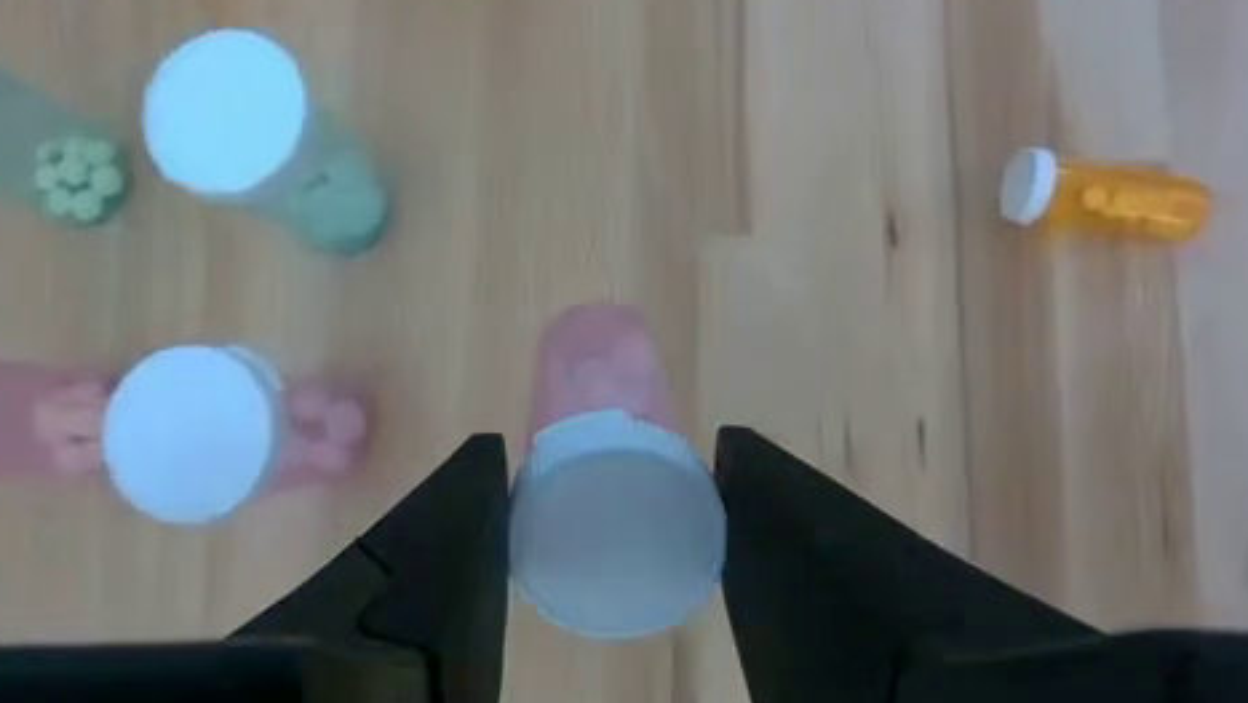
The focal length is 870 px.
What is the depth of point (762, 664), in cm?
8.7
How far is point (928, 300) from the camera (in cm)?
32.1
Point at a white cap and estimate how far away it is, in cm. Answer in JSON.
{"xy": [618, 530], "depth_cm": 9.6}
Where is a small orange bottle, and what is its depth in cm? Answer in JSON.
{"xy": [1113, 199], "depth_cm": 30.2}
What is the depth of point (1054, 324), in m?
0.316
